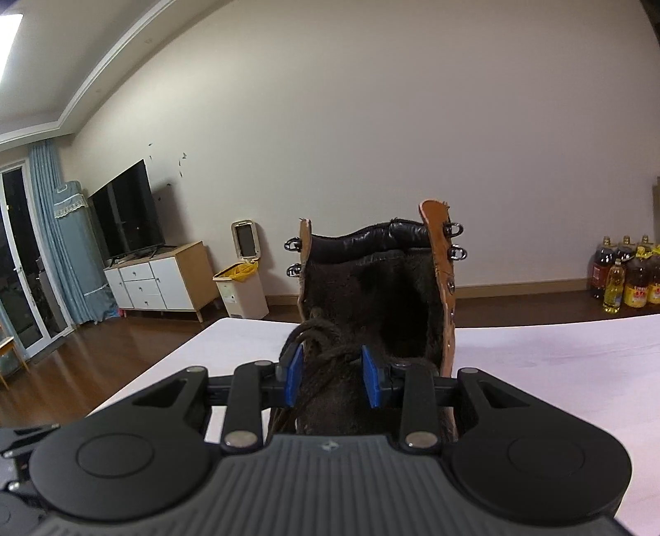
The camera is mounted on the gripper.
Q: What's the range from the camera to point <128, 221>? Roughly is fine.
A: 2.2 m
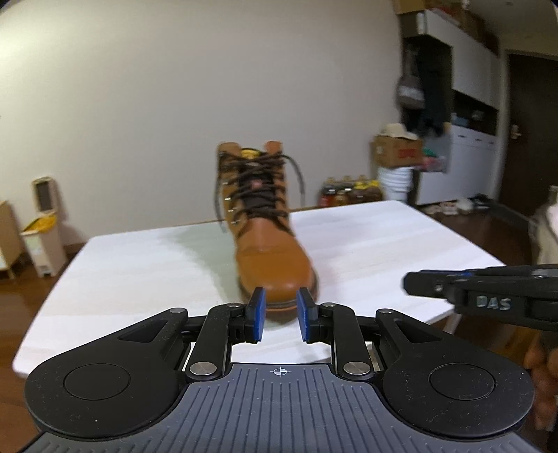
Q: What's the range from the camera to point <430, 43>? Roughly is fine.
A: 1.7 m
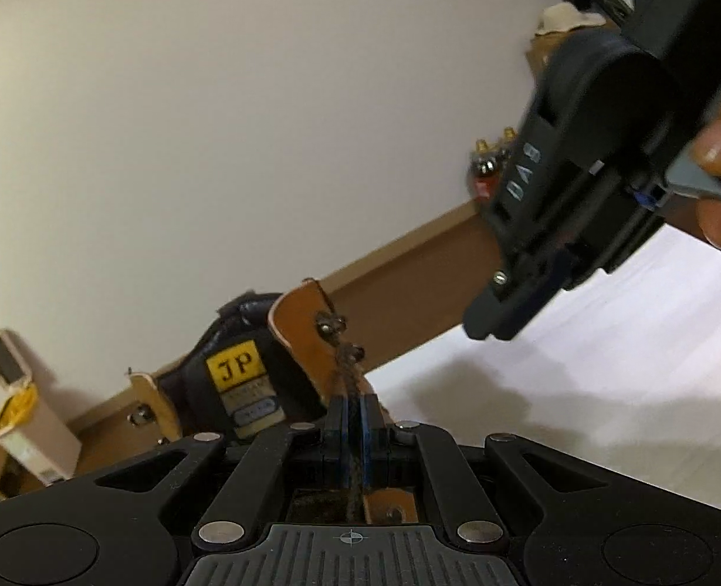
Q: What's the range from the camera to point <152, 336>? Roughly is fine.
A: 1.8 m
